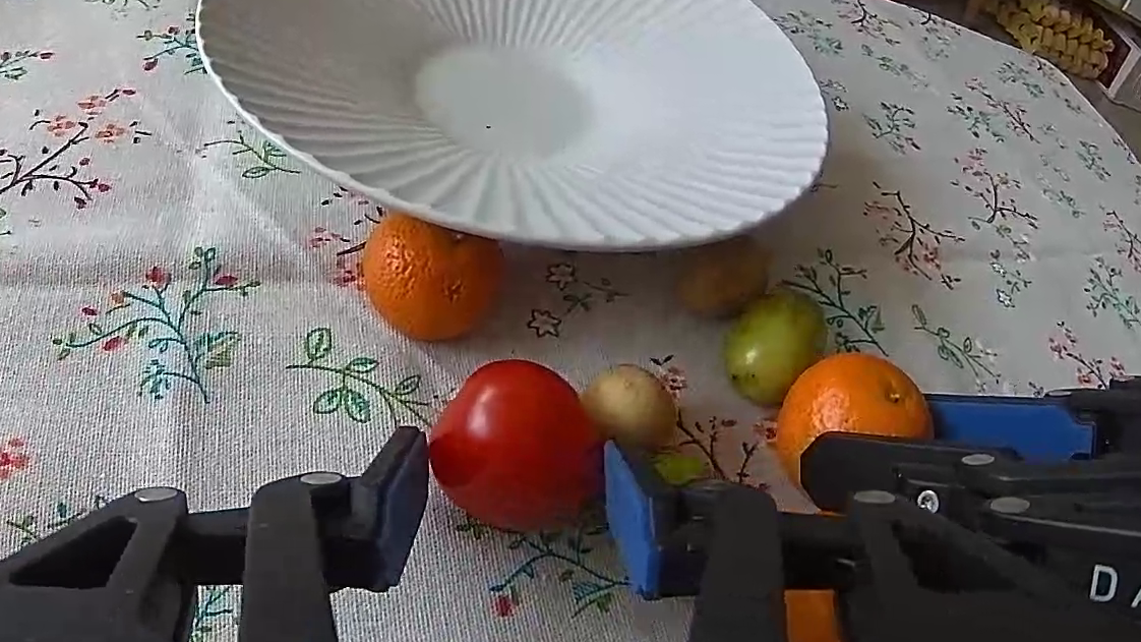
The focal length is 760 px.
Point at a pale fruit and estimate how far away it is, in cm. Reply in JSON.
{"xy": [629, 406], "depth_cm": 17.2}
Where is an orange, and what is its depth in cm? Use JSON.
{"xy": [432, 282], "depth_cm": 18.4}
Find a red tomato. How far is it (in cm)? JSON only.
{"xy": [517, 452], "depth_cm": 15.1}
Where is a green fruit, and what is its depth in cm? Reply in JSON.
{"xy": [777, 338], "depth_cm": 19.5}
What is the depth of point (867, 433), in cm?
15.1
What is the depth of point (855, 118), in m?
0.33
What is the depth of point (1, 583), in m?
0.06
